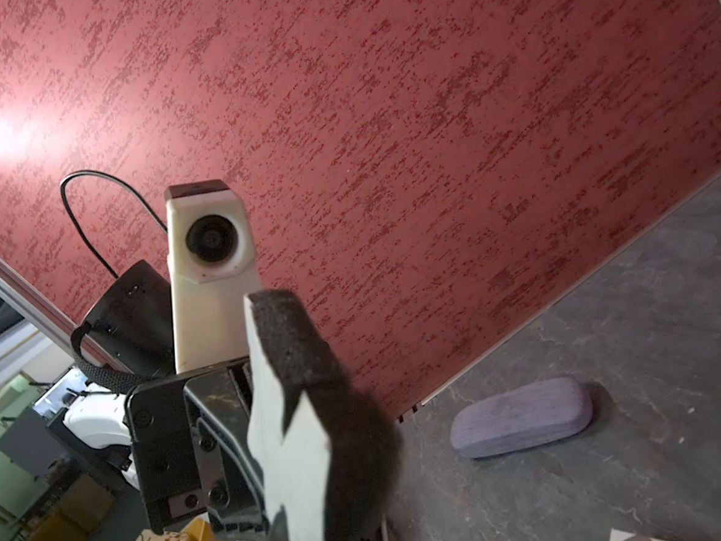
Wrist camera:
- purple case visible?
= Yes
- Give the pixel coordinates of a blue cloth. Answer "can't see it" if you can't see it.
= can't see it
